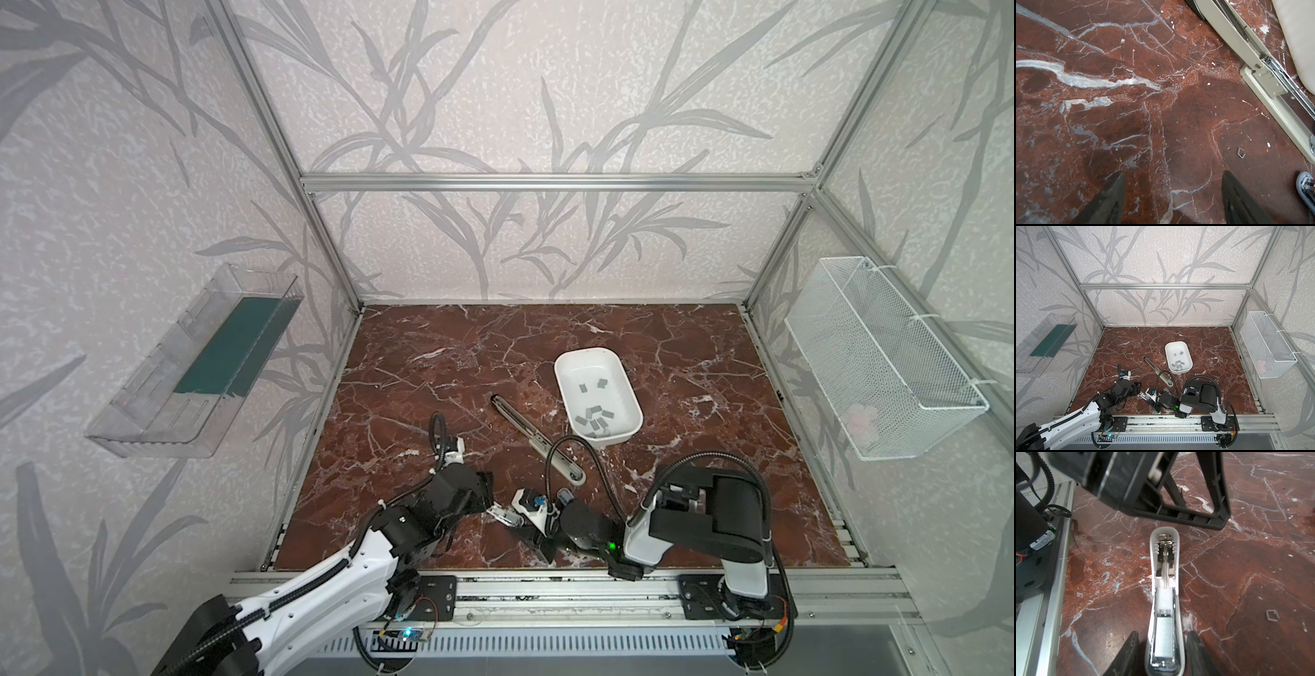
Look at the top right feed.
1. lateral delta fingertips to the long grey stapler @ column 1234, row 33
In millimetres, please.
right 71 millimetres
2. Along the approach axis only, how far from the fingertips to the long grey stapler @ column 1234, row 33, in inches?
about 4.7 inches
